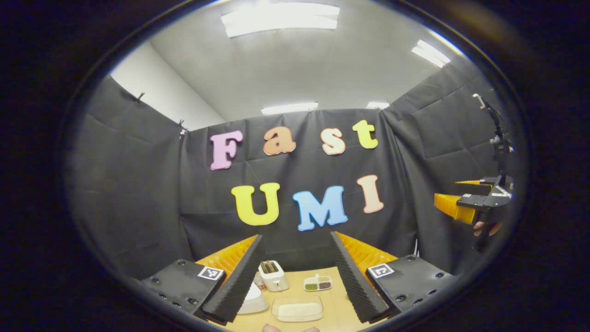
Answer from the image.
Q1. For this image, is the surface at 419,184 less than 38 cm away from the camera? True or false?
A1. false

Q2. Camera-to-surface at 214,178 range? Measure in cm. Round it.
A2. 104 cm

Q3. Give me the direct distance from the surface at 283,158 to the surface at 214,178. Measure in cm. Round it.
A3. 58 cm

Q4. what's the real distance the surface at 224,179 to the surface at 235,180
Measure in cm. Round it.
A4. 10 cm

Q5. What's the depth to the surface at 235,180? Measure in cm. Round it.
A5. 104 cm

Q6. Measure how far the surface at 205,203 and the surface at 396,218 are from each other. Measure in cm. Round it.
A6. 144 cm

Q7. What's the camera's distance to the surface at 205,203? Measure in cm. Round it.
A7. 97 cm

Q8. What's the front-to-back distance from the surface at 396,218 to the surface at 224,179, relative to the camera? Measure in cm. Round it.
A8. 22 cm

